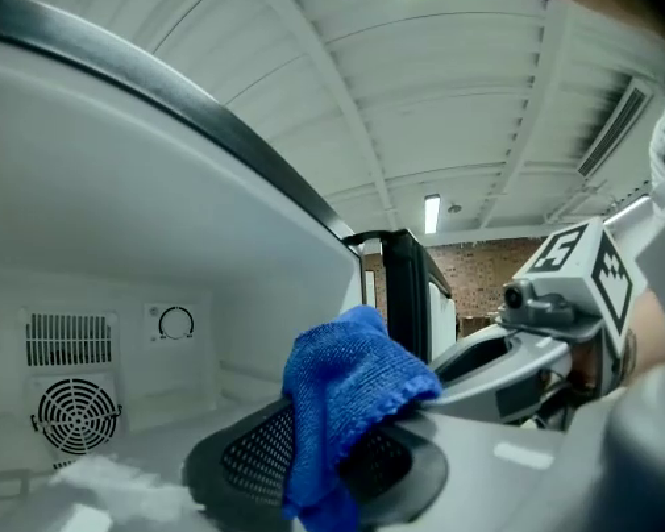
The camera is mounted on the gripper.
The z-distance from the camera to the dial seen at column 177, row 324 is 0.191 m.
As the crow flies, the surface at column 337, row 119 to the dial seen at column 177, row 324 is 2.111 m.
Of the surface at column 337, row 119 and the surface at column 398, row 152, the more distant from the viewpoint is the surface at column 398, row 152.
